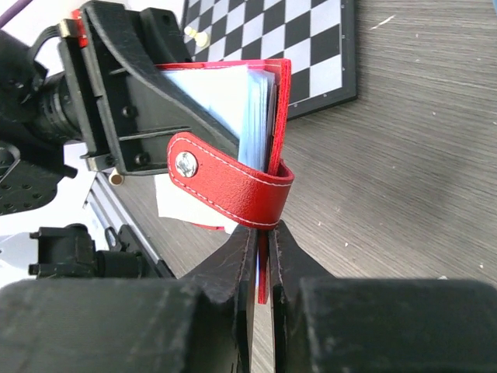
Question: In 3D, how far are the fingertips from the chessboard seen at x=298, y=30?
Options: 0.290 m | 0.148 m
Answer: 0.290 m

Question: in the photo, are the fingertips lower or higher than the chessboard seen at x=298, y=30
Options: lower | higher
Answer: lower

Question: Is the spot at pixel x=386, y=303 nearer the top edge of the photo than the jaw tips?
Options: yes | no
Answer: no

